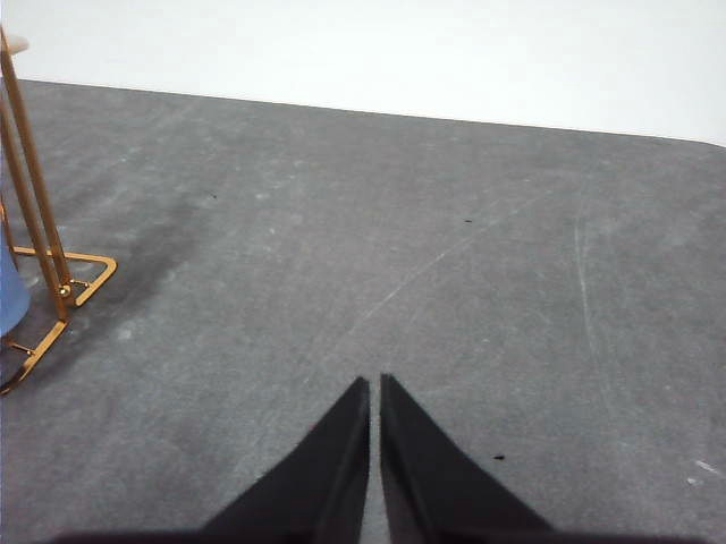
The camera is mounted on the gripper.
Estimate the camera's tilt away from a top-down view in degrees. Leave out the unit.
56

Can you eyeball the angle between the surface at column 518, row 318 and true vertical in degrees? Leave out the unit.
90

